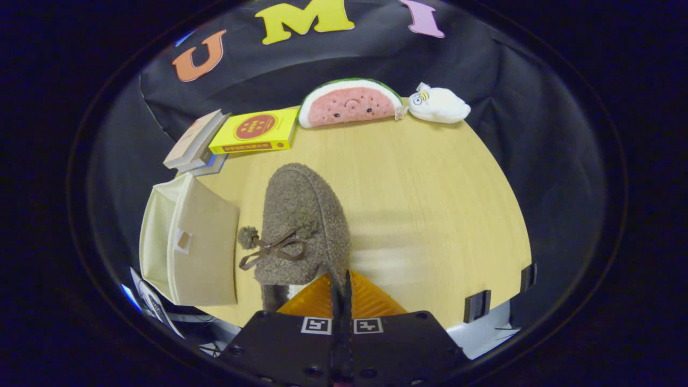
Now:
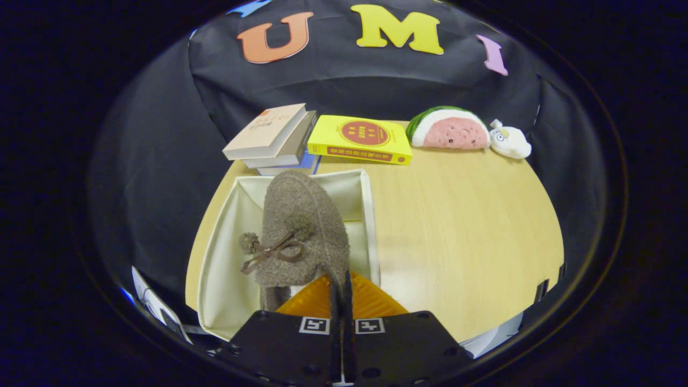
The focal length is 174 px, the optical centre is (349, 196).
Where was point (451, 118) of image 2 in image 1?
[334, 91]
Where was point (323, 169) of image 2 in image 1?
[225, 165]
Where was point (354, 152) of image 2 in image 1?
[241, 147]
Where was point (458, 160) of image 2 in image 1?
[352, 134]
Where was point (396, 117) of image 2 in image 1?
hidden
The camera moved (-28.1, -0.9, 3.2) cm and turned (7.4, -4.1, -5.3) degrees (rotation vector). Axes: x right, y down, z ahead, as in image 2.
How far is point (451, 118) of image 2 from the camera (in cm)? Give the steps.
Same point in image 1: (334, 91)
Lens distortion: too large to triangulate
Depth ~ 38.6 cm
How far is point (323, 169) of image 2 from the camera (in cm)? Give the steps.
Same point in image 1: (225, 165)
Lens distortion: too large to triangulate
Depth ~ 43.9 cm
